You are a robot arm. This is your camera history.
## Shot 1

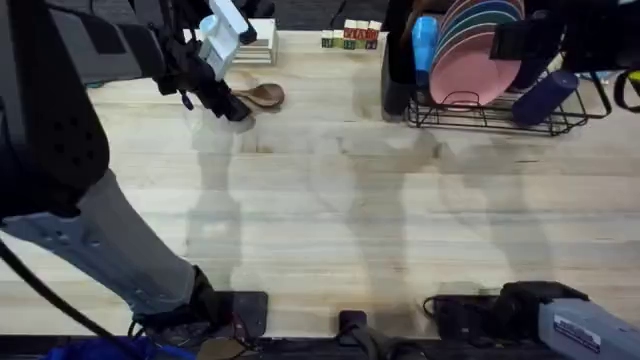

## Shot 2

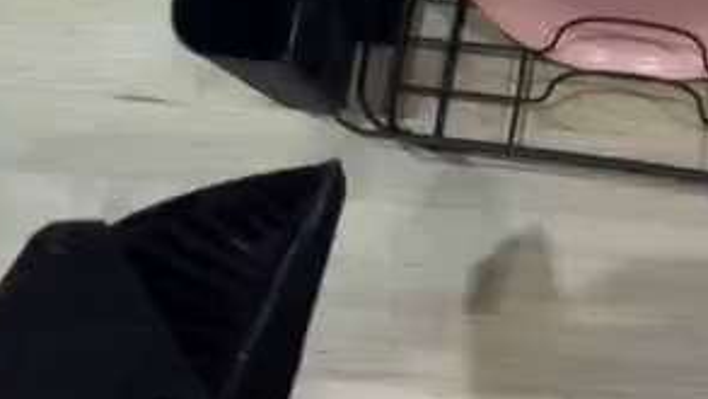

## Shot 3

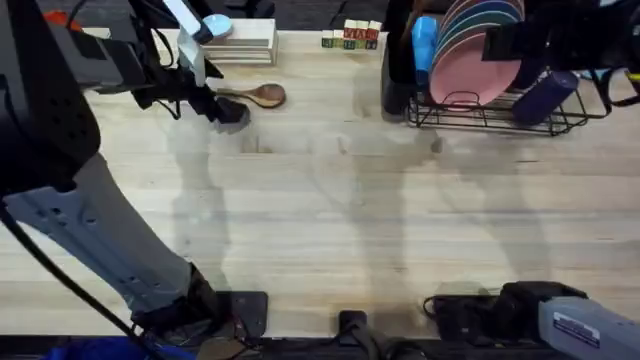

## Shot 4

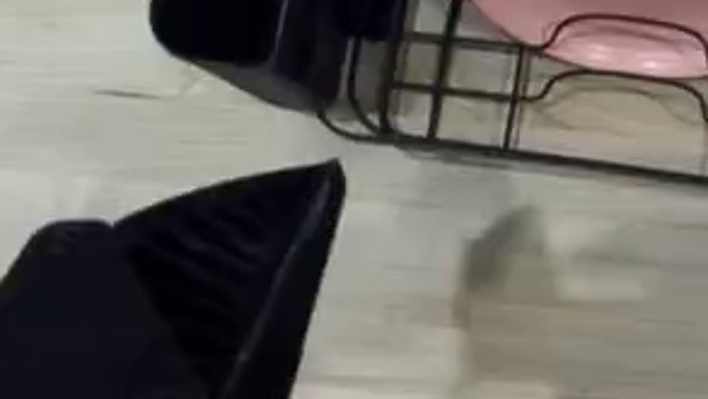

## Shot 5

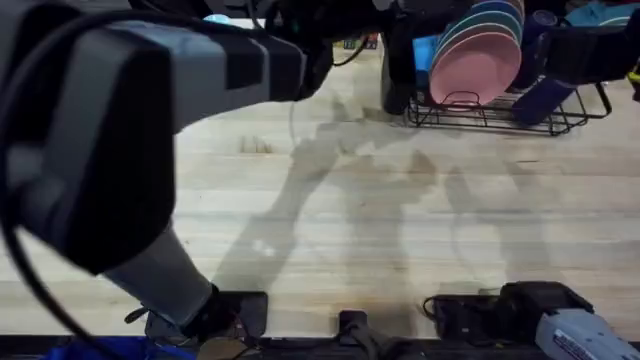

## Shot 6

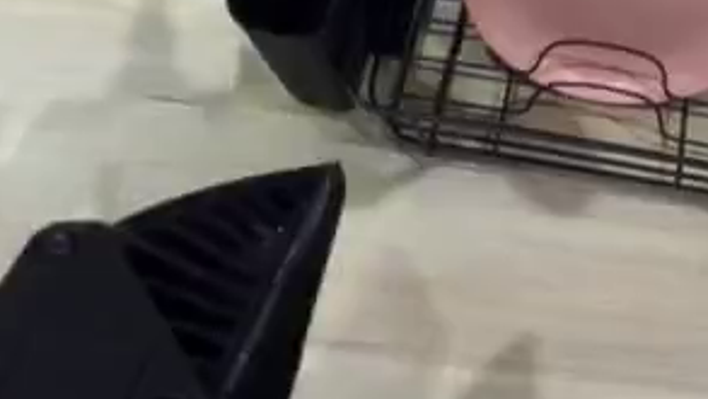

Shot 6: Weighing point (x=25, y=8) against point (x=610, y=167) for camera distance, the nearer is point (x=610, y=167).
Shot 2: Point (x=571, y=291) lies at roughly 44.6 cm from the camera.
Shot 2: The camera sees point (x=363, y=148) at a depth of 47.9 cm.
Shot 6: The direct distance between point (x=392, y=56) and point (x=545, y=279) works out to 15.9 cm.
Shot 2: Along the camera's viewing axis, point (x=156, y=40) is 51.2 cm out.
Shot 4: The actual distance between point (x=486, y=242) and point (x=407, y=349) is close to 6.4 cm.
